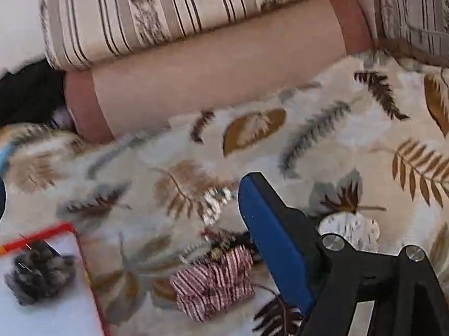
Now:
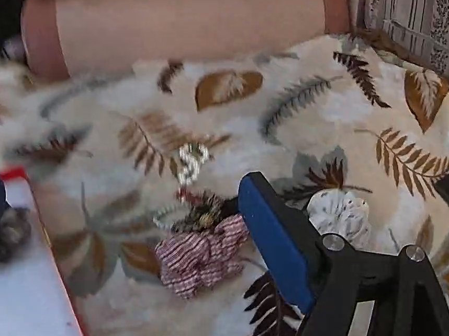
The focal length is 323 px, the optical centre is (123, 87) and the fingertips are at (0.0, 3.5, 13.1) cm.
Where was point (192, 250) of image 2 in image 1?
[199, 278]
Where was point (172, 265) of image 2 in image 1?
[183, 292]
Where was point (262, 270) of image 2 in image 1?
[273, 295]
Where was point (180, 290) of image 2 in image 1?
[193, 314]
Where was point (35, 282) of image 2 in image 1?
[76, 314]
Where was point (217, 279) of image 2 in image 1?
[226, 303]
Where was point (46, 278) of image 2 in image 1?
[85, 310]
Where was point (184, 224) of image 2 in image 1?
[202, 258]
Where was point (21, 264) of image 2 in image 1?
[66, 300]
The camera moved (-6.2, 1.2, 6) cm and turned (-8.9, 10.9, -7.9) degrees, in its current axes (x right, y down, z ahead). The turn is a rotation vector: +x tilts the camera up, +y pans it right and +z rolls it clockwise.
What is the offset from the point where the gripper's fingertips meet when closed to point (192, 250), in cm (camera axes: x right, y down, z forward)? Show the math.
In image 1: (199, 278)
Lens distortion: significant, but it mostly cancels in the depth
With the camera's turn undone = (199, 278) rotated by (8.9, -10.9, 7.9) degrees = (112, 217)
Disparity in x = 112 - 192 = -80 px
Pixels from centre = 112 - 123 = -11 px
Depth = (focal length * move right - pixels from centre * move ahead) / disparity = (323 * (-6.2) - (-11) * 6) / (-80) = (-2002.6 - (-66)) / (-80) = -1936.6 / (-80) = 24.2 cm
Right of the camera ~ 5.9 cm
Down from the camera ~ 13.8 cm
From the fingertips = (right, down, depth) - fingertips = (5.9, 13.8, 24.2) - (0.0, 3.5, 13.1) = (5.9, 10.3, 11.1) cm
Between the fingers? no
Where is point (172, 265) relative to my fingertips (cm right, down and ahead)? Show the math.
In image 1: (183, 292)
Lens distortion: significant, but it mostly cancels in the depth
With the camera's turn undone = (183, 292) rotated by (8.9, -10.9, 7.9) degrees = (96, 228)
Disparity in x = 96 - 172 = -76 px
Pixels from centre = 96 - 123 = -27 px
Depth = (focal length * move right - pixels from centre * move ahead) / disparity = (323 * (-6.2) - (-27) * 6) / (-76) = (-2002.6 - (-162)) / (-76) = -1840.6 / (-76) = 24.2 cm
Right of the camera ~ 4.2 cm
Down from the camera ~ 15.2 cm
From the fingertips = (right, down, depth) - fingertips = (4.2, 15.2, 24.2) - (0.0, 3.5, 13.1) = (4.2, 11.7, 11.1) cm
Between the fingers? no
